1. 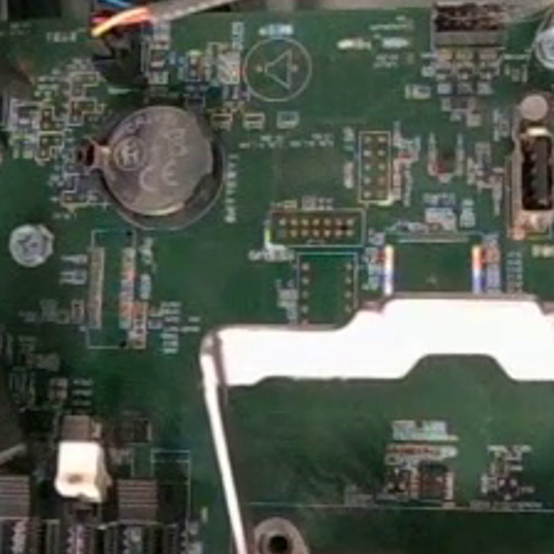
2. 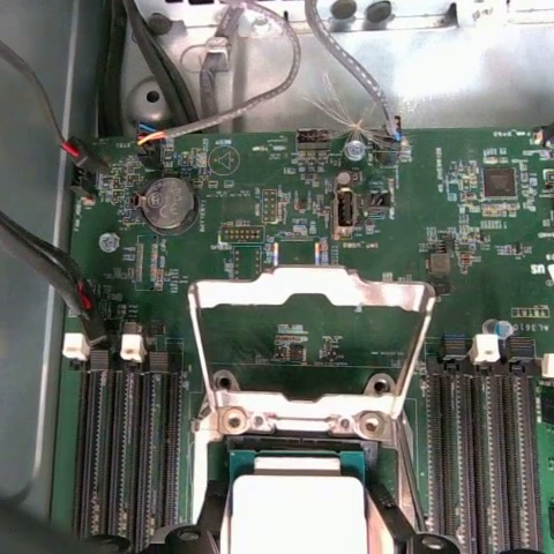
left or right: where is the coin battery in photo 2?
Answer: left
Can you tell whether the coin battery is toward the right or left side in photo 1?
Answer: left
